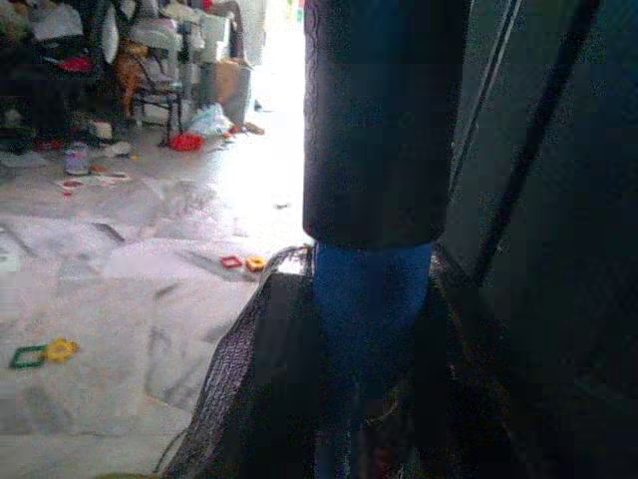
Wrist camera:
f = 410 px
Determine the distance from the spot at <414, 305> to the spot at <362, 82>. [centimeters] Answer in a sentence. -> The actual distance between the spot at <414, 305> and the spot at <362, 82> is close to 3.6 cm.
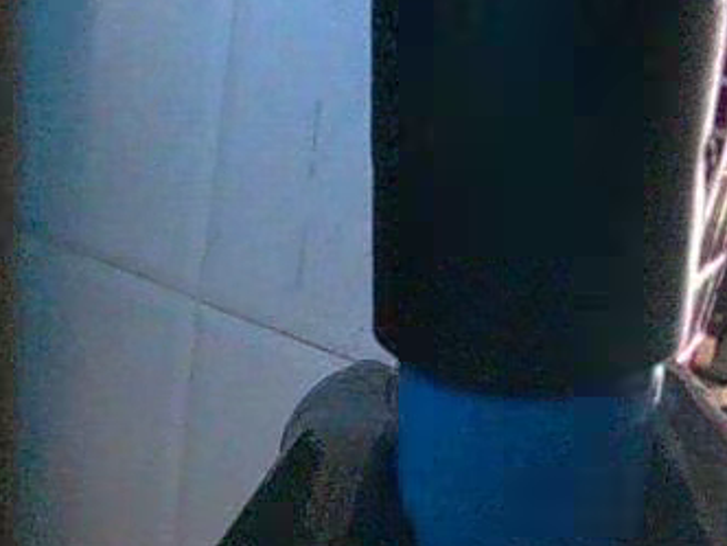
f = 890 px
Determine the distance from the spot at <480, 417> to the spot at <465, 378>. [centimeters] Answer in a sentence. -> The actual distance between the spot at <480, 417> and the spot at <465, 378> is close to 0.3 cm.
